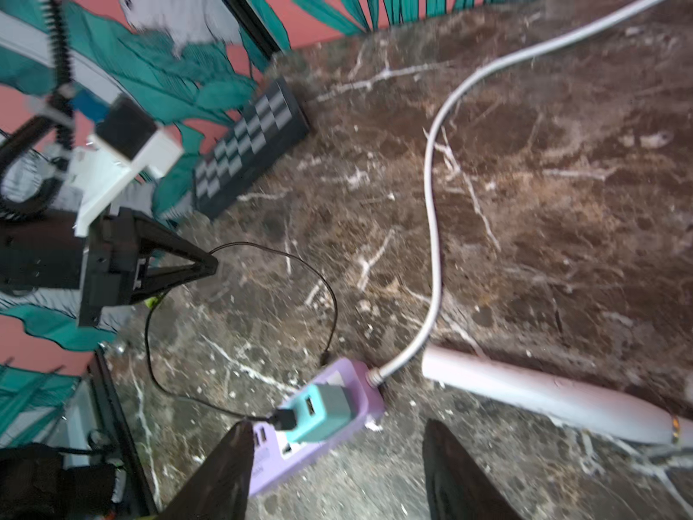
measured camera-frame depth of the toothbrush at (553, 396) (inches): 7
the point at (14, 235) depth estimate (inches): 7
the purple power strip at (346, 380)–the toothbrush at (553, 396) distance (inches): 6
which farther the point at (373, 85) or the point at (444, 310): point at (373, 85)
